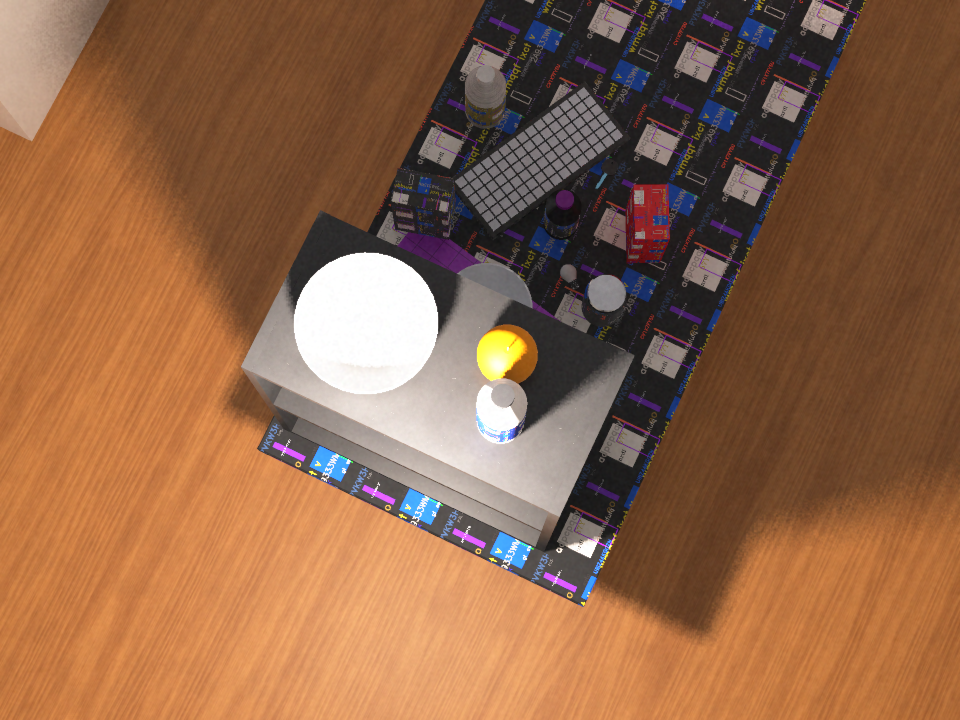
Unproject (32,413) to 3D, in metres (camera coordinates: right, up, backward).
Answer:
(-0.954, -0.114, -3.868)

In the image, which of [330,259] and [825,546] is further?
[825,546]

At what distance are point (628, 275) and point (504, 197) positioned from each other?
0.828 ft

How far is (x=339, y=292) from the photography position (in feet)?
8.233

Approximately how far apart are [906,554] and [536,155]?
1.295 meters

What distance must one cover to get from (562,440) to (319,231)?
1.472 ft

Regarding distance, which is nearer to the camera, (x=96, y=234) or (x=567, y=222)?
(x=567, y=222)

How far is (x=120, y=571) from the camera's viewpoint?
3.806 meters

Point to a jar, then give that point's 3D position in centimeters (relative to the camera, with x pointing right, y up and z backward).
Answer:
(604, 300), at (20.5, 9.8, -299.3)

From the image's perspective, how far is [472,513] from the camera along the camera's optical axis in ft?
9.926

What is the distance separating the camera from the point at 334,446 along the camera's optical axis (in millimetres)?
3046

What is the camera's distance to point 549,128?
315.4 cm

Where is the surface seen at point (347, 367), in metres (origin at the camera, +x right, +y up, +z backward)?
(-0.182, -0.010, -2.496)

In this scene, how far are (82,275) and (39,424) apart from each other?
33.5 centimetres

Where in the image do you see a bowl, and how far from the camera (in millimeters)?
(366,323), 2513 millimeters

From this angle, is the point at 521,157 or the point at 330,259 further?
the point at 521,157

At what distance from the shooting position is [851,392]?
3.882 meters

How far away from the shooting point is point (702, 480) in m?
3.845

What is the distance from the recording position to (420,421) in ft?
8.174
